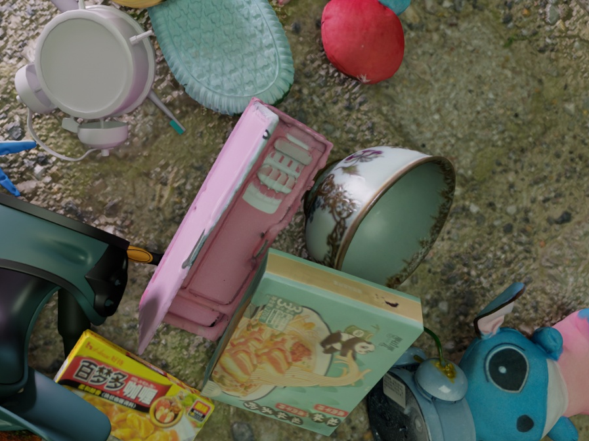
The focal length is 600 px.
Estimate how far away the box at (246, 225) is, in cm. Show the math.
Endpoints: (283, 112), (139, 353)
True size ≈ 25.1 cm
Apparent size = sqrt((283 - 139)^2 + (353 - 112)^2) = 281 px
Distance = focal length * true size / apparent size = 600 * 25.1 / 281 = 53.6 cm
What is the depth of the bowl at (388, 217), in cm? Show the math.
Endpoints: (303, 211), (450, 211)
True size ≈ 14.2 cm
Apparent size = 450 - 303 = 147 px
Distance = focal length * true size / apparent size = 600 * 14.2 / 147 = 58.0 cm
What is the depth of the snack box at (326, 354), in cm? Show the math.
Endpoints: (201, 393), (419, 300)
True size ≈ 22.1 cm
Apparent size = sqrt((419 - 201)^2 + (393 - 300)^2) = 237 px
Distance = focal length * true size / apparent size = 600 * 22.1 / 237 = 55.9 cm
